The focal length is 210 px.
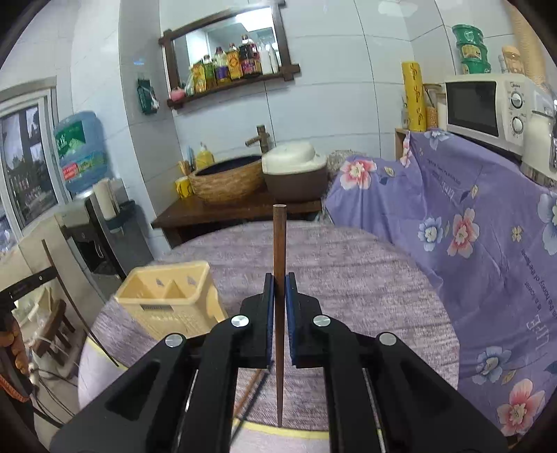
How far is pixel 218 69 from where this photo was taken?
2.844ft

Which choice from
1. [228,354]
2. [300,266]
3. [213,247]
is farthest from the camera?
[213,247]

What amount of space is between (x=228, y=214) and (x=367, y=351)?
811 millimetres

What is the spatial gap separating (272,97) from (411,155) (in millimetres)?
765

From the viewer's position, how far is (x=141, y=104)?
0.78 m

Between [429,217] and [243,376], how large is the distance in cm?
84.8

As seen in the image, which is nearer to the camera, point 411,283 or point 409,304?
point 409,304

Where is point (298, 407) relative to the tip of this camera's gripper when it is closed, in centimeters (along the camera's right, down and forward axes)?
(2.5, 20.4, 7.6)

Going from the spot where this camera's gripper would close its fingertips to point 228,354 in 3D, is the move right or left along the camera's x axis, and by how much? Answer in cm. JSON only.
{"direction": "left", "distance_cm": 1.7}

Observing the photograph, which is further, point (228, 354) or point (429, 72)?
point (429, 72)

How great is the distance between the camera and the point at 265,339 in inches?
2.66

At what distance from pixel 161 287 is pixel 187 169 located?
104.6 cm

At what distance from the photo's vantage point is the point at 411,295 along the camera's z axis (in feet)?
1.06

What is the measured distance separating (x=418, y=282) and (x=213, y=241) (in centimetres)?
55.4

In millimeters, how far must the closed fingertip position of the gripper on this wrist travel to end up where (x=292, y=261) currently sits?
362

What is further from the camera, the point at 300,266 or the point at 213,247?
the point at 213,247

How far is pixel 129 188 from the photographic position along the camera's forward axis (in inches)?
35.27

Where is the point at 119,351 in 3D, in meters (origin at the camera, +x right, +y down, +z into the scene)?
(-0.334, 0.264, 0.293)

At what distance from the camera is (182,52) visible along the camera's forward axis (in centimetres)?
88.6

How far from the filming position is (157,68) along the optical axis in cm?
85.7

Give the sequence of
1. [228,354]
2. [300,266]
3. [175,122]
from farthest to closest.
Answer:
[175,122] > [300,266] > [228,354]

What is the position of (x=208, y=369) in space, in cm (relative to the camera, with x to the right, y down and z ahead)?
(-2.0, 4.1, 4.8)

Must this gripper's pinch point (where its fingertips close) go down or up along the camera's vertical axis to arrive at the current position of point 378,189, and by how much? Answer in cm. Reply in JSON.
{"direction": "up", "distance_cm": 16.1}

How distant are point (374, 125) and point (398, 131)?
0.468 ft

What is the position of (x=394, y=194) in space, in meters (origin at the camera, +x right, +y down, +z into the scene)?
(0.414, -0.109, 0.686)

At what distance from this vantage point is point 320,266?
0.45m

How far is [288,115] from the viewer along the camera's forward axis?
104.8 cm
